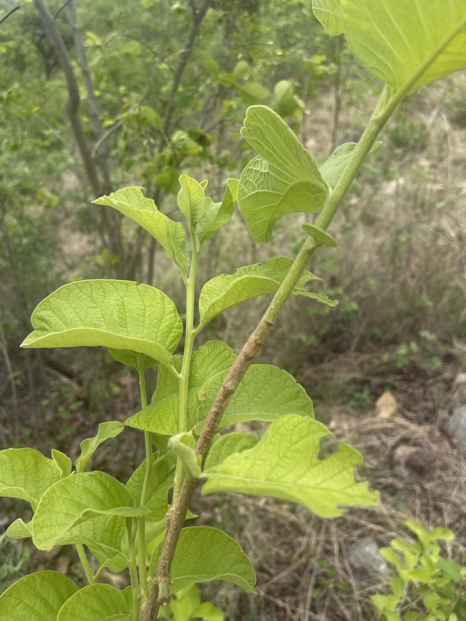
### how long the green stem at pixel (186, 356) in real life
No need to be exact. Reply in plain English.
close to 17 cm

### So which is further, the green stem at pixel (186, 356) or the insect-chewed leaf at pixel (295, 470)? Reply in plain English.
It's the green stem.

### Along whichever side is longest, how long is the insect-chewed leaf at pixel (295, 470)? No need to be exact. Reply in plain English.
About 8 cm.

### Camera-to-small rock at pixel (366, 559) range? No need to be exact. Reply in plain English.
Approximately 120 cm.

### Before the grasp: does the small rock at pixel (366, 559) fit within a 15 cm grip aperture?
Yes.

